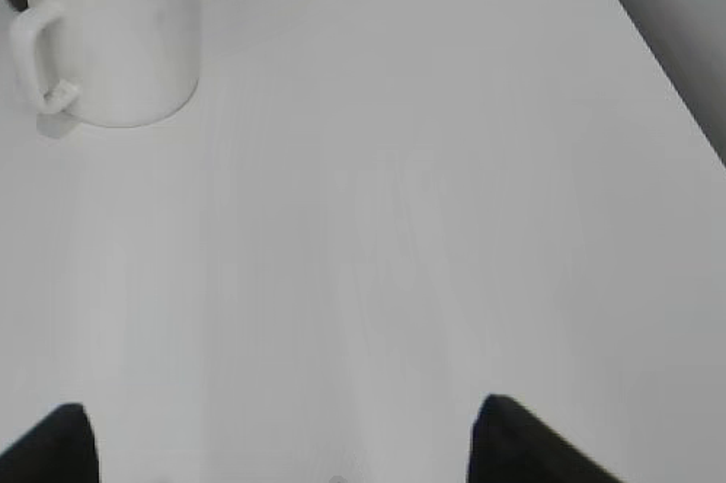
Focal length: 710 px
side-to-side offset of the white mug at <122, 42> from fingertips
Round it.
It's 8 cm to the left.

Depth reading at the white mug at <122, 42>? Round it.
About 36 cm.

